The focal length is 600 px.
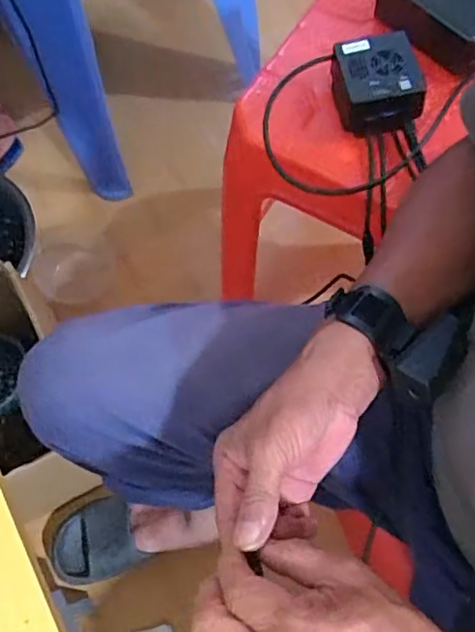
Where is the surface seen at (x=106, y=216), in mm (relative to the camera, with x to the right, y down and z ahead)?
(-233, -176, 1100)

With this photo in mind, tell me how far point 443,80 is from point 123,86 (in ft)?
2.278

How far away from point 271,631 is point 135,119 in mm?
1027

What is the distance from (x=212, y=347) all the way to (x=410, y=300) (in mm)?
157

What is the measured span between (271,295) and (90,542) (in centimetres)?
46.3

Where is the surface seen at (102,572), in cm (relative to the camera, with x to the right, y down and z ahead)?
(-18.6, 35.6, 82.9)

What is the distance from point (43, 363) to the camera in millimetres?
475

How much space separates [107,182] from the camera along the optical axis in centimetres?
106.6

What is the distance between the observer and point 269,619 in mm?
285

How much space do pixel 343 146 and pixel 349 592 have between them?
16.46 inches

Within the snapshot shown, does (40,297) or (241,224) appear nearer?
(241,224)

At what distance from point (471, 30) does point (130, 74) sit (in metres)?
0.728

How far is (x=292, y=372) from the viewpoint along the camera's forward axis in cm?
38.7

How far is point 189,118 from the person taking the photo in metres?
1.162

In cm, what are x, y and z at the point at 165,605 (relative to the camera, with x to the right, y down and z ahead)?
(-10.1, 40.8, 83.5)

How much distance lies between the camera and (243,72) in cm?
114.1

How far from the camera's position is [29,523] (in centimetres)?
89.3

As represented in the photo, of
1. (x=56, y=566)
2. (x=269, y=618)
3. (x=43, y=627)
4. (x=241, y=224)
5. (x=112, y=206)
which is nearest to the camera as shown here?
(x=269, y=618)

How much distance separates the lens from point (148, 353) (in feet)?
1.577

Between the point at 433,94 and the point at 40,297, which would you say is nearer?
the point at 433,94

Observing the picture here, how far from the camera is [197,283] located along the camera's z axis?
3.415ft

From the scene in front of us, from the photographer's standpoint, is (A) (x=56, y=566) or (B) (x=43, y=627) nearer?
(B) (x=43, y=627)

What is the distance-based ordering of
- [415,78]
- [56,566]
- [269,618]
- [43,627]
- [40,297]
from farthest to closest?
[40,297] > [56,566] > [415,78] > [43,627] > [269,618]
